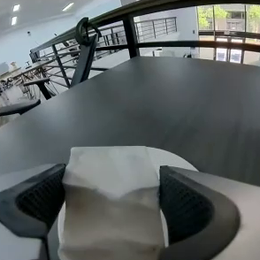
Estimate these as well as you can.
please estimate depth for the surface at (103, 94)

I'd say 13.7 inches.

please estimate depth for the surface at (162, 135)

I'd say 8.2 inches.

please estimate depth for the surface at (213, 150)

I'd say 6.7 inches.

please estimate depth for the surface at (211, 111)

I'd say 8.8 inches.

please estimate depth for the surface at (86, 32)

I'd say 23.6 inches.

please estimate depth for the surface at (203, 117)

I'd say 8.6 inches.

